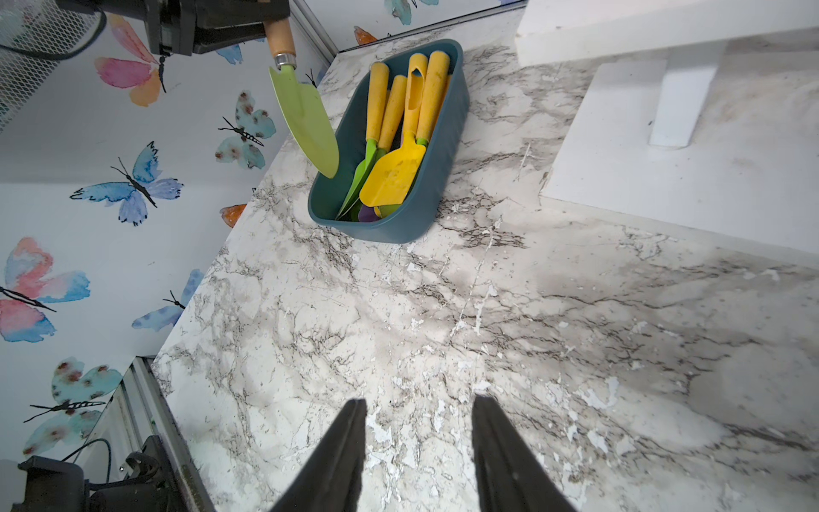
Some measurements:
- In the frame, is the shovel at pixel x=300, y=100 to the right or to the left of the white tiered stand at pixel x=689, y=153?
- left
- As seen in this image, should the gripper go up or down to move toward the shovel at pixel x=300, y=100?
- up
